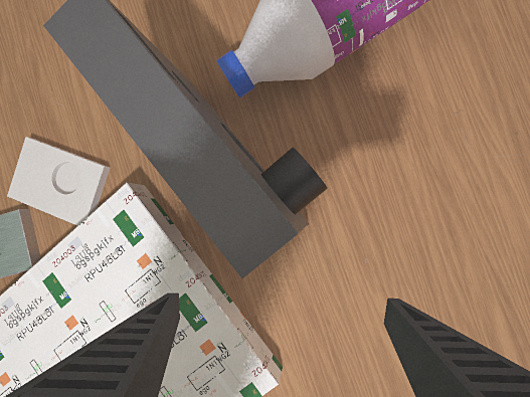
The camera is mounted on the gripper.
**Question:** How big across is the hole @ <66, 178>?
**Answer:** 0.028m

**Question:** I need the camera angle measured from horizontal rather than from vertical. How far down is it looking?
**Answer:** 81 deg

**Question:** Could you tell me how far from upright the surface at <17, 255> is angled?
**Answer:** 90 deg

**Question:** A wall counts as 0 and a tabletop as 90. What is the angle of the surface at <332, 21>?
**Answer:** 53 deg

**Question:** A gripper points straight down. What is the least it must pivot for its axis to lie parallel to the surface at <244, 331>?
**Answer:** 1 deg

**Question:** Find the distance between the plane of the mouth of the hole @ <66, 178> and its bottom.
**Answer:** 0.005m

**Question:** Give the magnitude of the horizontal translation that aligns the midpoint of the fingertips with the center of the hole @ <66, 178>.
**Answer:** 0.210m

